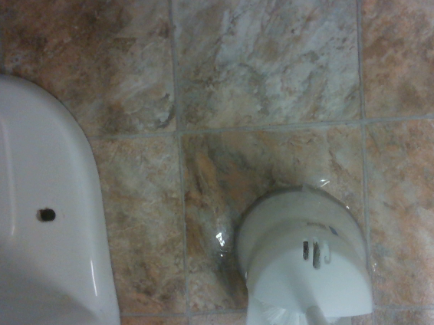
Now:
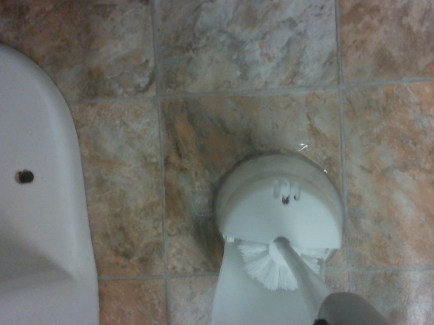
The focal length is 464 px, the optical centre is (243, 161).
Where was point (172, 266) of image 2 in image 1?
[194, 303]
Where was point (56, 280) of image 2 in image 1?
[79, 319]
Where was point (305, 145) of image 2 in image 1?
[327, 181]
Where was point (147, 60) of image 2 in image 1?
[167, 94]
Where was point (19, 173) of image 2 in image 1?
[41, 211]
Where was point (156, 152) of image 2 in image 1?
[177, 188]
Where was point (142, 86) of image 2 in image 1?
[162, 121]
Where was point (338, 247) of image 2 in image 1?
[370, 310]
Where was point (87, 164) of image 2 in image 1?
[107, 199]
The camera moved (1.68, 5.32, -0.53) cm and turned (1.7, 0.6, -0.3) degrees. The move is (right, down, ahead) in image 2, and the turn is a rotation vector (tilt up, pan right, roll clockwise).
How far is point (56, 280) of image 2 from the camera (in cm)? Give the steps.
In image 1: (79, 319)
Lens distortion: small
With the camera's turn undone = (79, 319) rotated by (-1.7, -0.6, 0.3) degrees = (71, 334)
Disparity in y = 334 − 280 = 54 px
Pixels from centre = 334 − 161 = 173 px
Depth = (focal length × move down − pixels from centre × move ahead) ÷ disparity = (464 × 5.32 − 173 × (-0.53)) ÷ 54 = (2468.48 − (-91.69)) ÷ 54 = 2560.17 ÷ 54 = 47.4 cm
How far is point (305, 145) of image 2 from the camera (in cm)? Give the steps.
In image 1: (327, 181)
Lens distortion: small
With the camera's turn undone = (327, 181) rotated by (-1.7, -0.6, 0.3) degrees = (322, 195)
Disparity in y = 195 − 145 = 50 px
Pixels from centre = 195 − 161 = 34 px
Depth = (focal length × move down − pixels from centre × move ahead) ÷ disparity = (464 × 5.32 − 34 × (-0.53)) ÷ 50 = (2468.48 − (-18.02)) ÷ 50 = 2486.5 ÷ 50 = 49.7 cm
